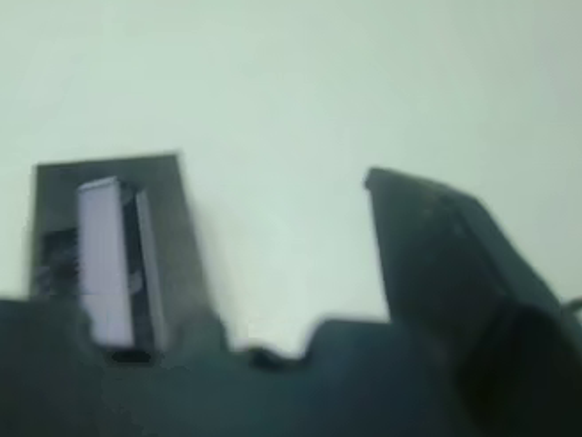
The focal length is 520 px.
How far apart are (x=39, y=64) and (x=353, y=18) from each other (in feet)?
0.580

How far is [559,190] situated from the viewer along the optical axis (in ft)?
0.786

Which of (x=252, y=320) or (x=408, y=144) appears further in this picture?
(x=408, y=144)

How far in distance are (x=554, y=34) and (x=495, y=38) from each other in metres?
0.035

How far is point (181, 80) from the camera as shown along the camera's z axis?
253mm

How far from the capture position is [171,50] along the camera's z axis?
0.881ft

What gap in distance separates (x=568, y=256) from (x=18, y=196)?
0.671ft

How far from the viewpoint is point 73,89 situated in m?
0.236

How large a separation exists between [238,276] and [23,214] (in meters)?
0.085

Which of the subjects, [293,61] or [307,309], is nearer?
[307,309]

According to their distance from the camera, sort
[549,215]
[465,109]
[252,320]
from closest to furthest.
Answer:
1. [252,320]
2. [549,215]
3. [465,109]

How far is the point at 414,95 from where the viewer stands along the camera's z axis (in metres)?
0.271

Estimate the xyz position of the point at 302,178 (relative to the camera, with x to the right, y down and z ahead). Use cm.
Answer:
(0.4, -1.6, 22.1)

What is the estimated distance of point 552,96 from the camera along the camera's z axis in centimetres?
28.6

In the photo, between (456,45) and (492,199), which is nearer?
(492,199)

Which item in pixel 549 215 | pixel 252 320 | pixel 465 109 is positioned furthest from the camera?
pixel 465 109

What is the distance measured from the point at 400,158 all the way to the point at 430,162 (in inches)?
0.47

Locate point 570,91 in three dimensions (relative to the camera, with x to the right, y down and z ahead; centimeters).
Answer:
(13.1, -6.1, 29.1)

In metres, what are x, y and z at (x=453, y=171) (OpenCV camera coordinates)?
(0.065, -0.019, 0.238)

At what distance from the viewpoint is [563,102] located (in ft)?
0.930

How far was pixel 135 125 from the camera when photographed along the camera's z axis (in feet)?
0.744

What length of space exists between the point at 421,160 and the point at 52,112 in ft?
0.535

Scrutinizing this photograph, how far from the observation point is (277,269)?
18.8 cm
